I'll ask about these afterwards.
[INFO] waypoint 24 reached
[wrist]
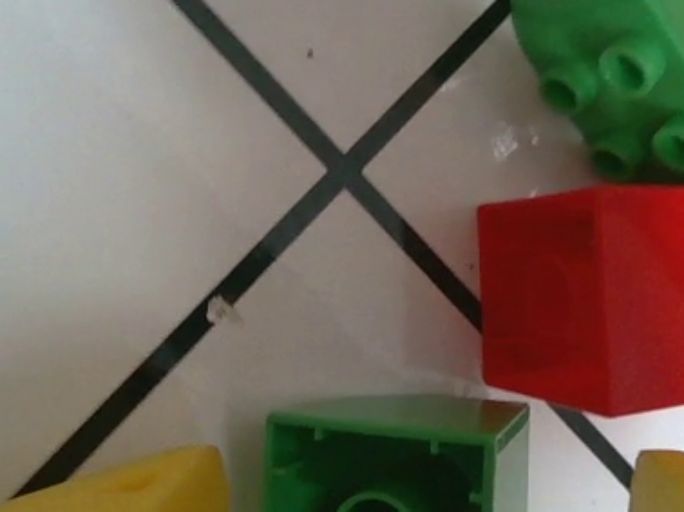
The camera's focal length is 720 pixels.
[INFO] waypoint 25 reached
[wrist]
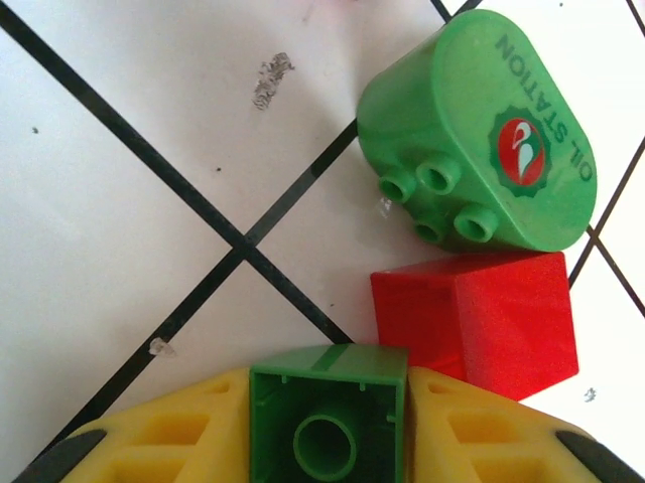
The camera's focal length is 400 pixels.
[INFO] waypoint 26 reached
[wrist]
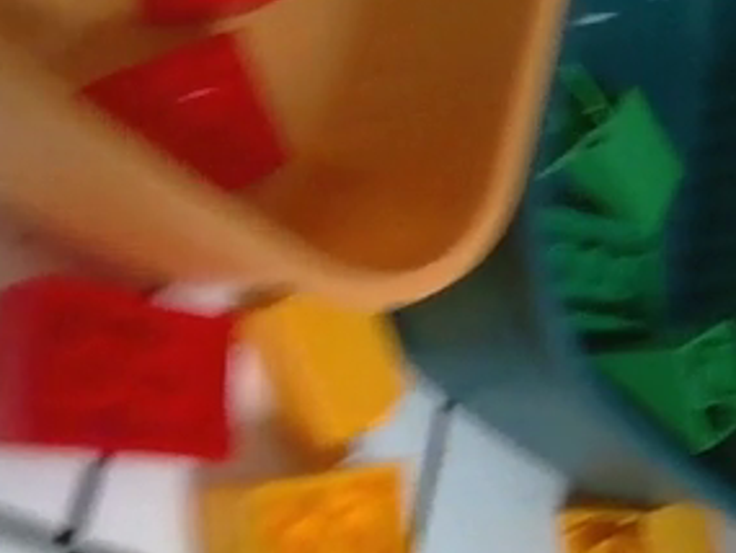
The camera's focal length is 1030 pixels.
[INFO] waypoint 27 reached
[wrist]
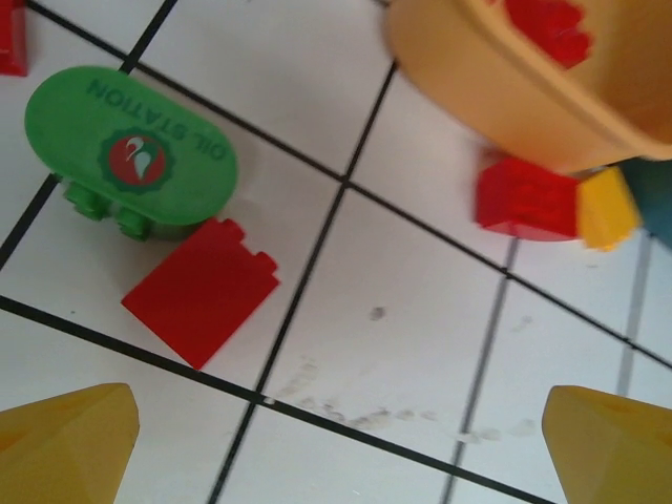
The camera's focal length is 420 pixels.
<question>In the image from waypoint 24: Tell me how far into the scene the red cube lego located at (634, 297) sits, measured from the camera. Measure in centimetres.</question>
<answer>About 9.5 centimeters from the camera.</answer>
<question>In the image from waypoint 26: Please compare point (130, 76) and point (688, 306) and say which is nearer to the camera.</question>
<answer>Point (130, 76).</answer>
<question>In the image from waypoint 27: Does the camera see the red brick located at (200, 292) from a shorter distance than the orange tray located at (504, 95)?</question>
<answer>yes</answer>
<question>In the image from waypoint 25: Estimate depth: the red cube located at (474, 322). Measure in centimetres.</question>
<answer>Roughly 8.3 centimeters from the viewpoint.</answer>
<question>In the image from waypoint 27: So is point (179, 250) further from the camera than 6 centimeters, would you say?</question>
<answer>yes</answer>
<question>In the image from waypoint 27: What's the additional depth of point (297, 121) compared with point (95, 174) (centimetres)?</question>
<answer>6.2 centimeters, approximately.</answer>
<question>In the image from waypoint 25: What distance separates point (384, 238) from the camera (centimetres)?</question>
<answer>About 11.3 centimeters from the camera.</answer>
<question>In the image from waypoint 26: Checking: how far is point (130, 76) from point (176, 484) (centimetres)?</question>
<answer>They're about 8.9 centimeters apart.</answer>
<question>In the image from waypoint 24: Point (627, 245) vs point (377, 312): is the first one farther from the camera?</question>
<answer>no</answer>
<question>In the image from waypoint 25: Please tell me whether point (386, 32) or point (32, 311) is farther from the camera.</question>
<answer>Looks like point (386, 32).</answer>
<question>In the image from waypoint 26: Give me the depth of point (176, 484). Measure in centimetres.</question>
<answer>It's 22.4 centimeters away.</answer>
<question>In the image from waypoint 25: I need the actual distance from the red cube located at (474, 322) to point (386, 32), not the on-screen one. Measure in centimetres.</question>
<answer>Estimated: 8.6 centimeters.</answer>
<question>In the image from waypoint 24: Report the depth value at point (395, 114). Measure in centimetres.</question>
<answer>I'd say 11.8 centimeters.</answer>
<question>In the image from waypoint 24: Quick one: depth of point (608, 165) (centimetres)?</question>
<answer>That's 13.0 centimeters.</answer>
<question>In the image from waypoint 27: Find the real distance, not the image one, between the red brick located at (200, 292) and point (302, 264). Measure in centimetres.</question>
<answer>Straight line: 5.5 centimeters.</answer>
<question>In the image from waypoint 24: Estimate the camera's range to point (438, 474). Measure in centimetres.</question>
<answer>It's roughly 9.6 centimeters from the lens.</answer>
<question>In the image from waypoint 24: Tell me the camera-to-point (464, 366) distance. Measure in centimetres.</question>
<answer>12.1 centimeters from the camera.</answer>
